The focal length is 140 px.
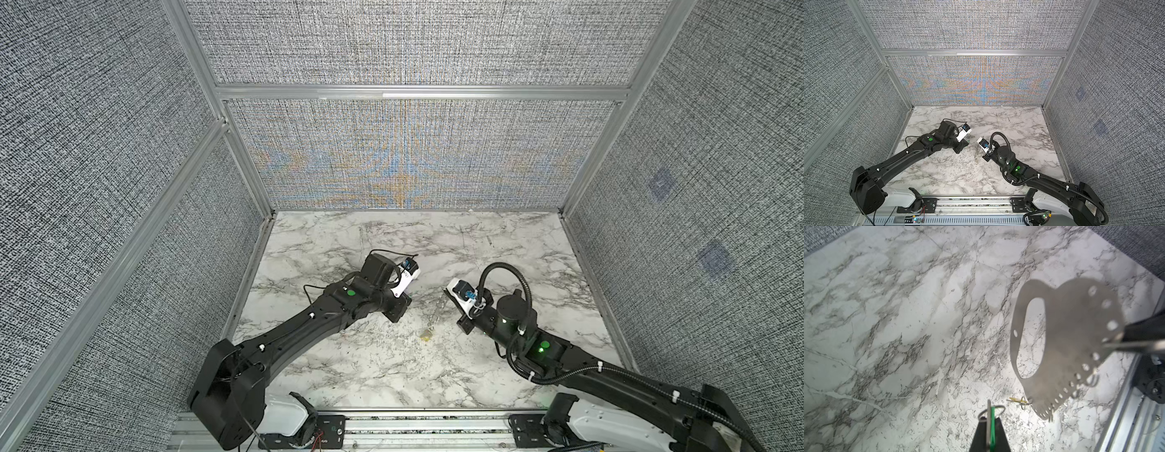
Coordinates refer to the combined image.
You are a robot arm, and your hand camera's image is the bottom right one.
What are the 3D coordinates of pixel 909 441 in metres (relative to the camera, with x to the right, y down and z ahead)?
(-0.128, 0.165, 0.232)

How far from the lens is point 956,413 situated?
25.0cm

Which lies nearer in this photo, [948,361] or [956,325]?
[948,361]

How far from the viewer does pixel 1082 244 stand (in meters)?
0.416

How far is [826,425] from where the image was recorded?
0.230 m

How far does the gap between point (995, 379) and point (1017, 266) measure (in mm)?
280

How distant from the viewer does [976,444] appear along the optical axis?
0.066m

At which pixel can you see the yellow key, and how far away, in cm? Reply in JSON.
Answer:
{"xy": [1016, 400], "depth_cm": 26.5}

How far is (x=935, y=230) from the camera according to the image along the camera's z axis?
1.249 ft

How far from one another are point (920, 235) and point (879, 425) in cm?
40.8

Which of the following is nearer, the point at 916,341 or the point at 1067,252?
the point at 916,341

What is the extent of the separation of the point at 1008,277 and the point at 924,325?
23.0 cm

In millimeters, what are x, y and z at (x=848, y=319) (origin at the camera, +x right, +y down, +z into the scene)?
(-275, -36, 288)

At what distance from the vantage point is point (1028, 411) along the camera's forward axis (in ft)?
0.858

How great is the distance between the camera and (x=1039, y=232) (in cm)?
41.4

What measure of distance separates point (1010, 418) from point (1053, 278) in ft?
1.109

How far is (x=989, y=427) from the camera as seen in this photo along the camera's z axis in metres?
0.077

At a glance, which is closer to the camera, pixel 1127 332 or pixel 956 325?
pixel 1127 332

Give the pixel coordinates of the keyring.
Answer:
(1093, 380)
